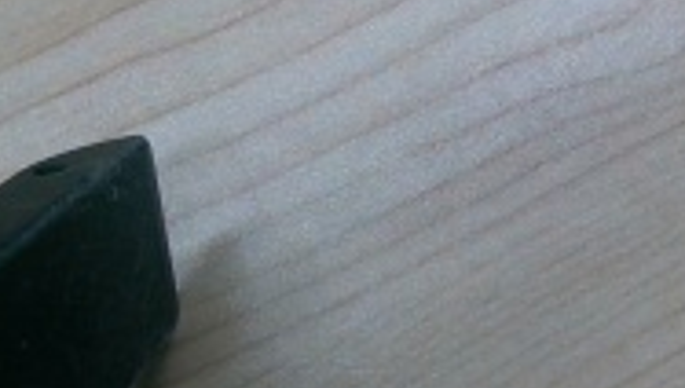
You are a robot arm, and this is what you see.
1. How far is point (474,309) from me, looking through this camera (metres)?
Roughly 0.095 metres.
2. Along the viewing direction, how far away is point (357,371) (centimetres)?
Its depth is about 9.5 centimetres.
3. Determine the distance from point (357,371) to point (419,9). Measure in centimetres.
Best guess: 5.1 centimetres.
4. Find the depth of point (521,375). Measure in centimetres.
The camera is 9.1 centimetres from point (521,375).
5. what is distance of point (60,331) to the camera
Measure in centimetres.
It's about 7.3 centimetres away.
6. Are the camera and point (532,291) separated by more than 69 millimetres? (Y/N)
Y.
